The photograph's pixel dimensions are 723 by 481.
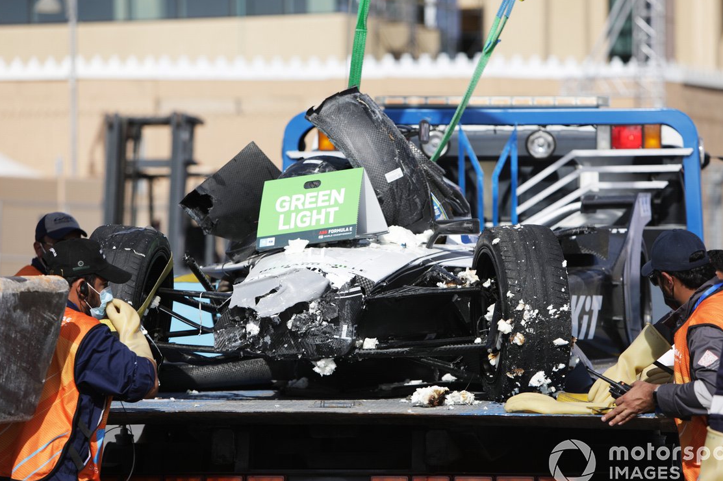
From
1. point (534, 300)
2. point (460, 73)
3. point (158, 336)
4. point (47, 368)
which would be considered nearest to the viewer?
point (47, 368)

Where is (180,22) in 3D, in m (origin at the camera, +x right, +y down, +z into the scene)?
(-5.96, -7.18, 73.15)

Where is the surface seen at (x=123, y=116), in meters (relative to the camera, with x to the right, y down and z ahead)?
(-3.72, -1.94, 34.74)

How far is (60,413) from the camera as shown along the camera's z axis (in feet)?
25.5

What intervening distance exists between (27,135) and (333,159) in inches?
2269

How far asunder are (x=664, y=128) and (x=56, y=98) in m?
53.6

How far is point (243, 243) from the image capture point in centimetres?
1228

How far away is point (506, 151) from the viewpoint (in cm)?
1461

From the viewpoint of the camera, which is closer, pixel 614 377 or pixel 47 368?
pixel 47 368

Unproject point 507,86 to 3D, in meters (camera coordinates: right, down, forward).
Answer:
(4.17, -4.41, 63.33)

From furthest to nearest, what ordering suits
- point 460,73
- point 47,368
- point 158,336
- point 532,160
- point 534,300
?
point 460,73
point 532,160
point 158,336
point 534,300
point 47,368

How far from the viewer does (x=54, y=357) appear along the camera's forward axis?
780 centimetres

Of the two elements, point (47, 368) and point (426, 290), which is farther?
point (426, 290)

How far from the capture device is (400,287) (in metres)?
10.8

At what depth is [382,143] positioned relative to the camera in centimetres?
1197

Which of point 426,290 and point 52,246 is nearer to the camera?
point 52,246

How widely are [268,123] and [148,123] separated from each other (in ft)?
103

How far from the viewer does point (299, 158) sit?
14.7 metres

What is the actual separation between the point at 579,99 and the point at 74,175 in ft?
168

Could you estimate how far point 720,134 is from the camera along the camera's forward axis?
6589 cm

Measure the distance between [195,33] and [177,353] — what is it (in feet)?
200

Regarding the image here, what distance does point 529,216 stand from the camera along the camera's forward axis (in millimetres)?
15776

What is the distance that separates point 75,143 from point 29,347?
60.7m
